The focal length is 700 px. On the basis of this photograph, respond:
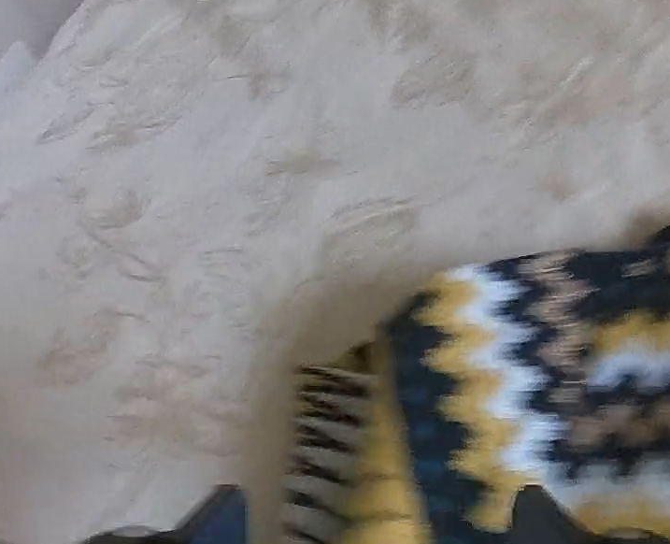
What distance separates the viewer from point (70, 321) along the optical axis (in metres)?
0.364

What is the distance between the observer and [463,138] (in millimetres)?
337

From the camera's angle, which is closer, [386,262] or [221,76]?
[386,262]

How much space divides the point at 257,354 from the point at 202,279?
6.4cm

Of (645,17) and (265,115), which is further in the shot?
(265,115)

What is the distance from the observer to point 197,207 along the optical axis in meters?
0.383

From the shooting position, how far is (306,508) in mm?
232

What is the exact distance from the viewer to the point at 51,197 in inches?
17.90

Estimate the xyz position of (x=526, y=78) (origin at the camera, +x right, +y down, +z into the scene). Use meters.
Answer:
(0.098, -0.103, 0.349)

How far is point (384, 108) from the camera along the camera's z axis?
0.375 m

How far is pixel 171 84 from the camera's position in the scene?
489 mm

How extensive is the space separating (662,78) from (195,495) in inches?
11.50

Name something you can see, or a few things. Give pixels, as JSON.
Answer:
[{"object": "folded sweater", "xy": [669, 402]}]

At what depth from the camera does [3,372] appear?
0.360 meters

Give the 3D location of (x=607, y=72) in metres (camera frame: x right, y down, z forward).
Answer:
(0.137, -0.105, 0.330)

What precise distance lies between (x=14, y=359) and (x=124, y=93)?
0.782 feet

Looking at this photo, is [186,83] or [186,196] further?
[186,83]

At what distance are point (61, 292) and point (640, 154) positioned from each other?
12.42 inches
